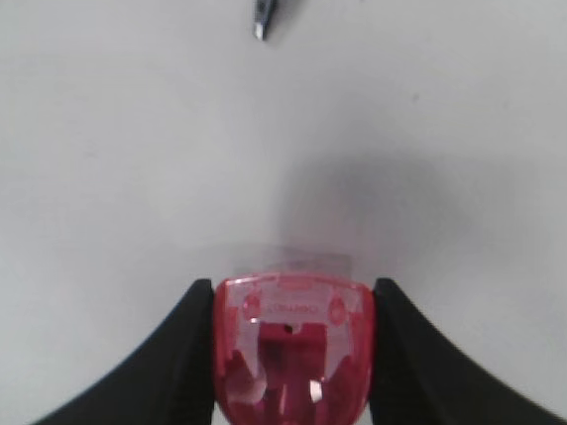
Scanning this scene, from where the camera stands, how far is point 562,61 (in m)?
0.116

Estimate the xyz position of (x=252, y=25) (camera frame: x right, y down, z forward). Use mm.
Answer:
(-8, -46, 119)

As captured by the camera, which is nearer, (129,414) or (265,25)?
(129,414)

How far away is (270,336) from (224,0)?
8.0cm

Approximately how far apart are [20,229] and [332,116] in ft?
0.319

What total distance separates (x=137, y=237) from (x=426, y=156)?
0.279 ft

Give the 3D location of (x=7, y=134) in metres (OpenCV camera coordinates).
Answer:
(-0.076, -0.022, 0.136)

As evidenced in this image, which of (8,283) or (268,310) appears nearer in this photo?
(268,310)

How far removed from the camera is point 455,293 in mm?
141

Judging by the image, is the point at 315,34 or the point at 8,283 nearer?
the point at 315,34

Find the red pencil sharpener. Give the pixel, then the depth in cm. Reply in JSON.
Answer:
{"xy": [292, 352], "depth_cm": 10.1}

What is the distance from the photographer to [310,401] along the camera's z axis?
10.2 centimetres

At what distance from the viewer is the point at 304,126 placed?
0.128 m

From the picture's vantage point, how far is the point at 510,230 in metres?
0.133

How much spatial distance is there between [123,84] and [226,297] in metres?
0.064

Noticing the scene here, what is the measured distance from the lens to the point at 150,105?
5.09 inches

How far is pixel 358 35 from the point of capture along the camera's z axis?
118mm

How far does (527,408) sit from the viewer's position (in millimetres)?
68
